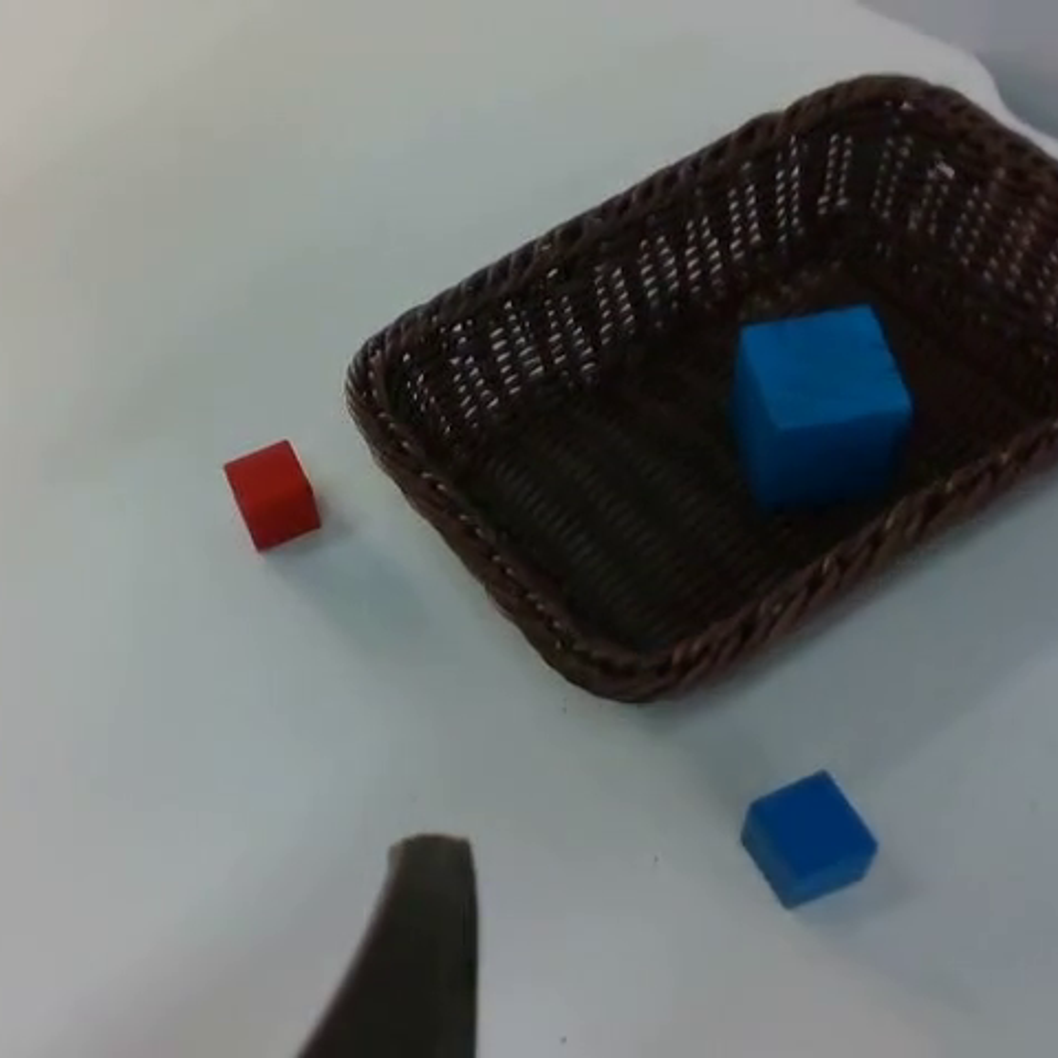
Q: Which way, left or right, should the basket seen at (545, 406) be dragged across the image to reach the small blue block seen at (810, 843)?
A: right
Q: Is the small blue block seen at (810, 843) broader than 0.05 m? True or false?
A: false
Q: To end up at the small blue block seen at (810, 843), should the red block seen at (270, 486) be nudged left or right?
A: right
